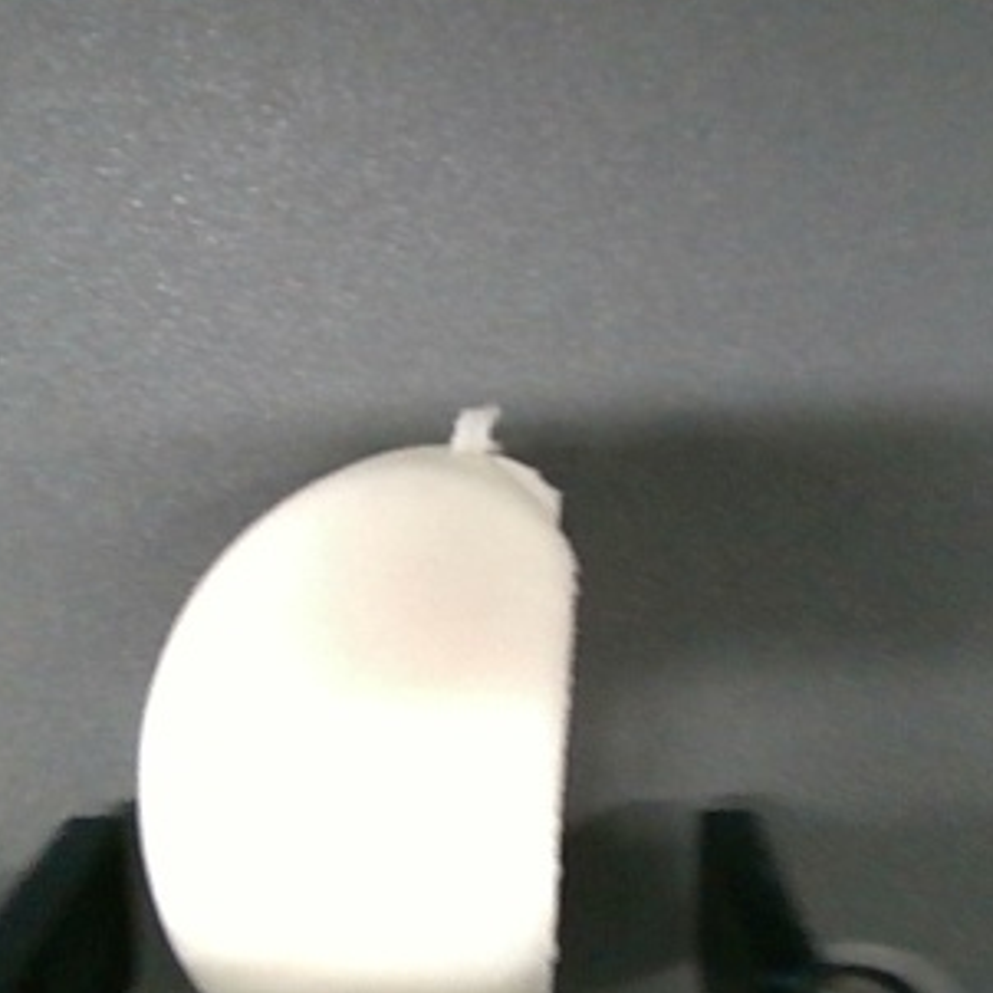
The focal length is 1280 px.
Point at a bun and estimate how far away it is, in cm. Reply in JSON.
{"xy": [363, 771], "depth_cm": 10.7}
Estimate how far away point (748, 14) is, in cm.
15.0
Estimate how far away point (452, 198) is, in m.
0.151
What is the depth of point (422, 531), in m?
0.114
